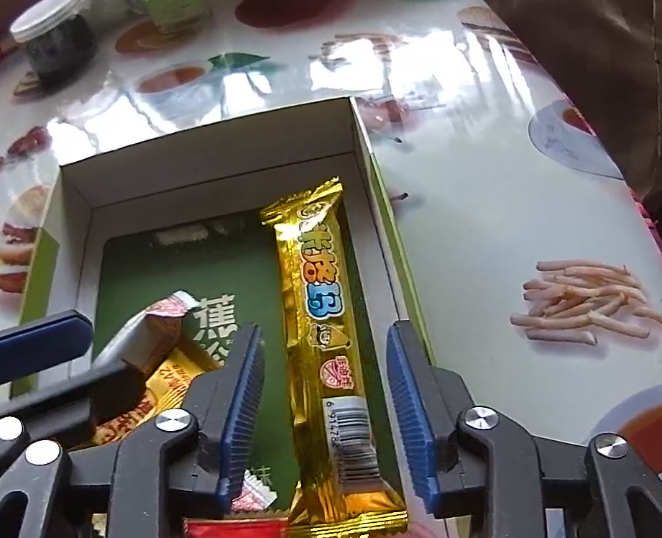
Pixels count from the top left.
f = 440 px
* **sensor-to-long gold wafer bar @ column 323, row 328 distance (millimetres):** 142
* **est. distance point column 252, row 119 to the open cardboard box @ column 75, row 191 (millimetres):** 99
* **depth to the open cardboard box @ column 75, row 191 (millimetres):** 194
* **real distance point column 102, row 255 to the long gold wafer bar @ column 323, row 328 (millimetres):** 124
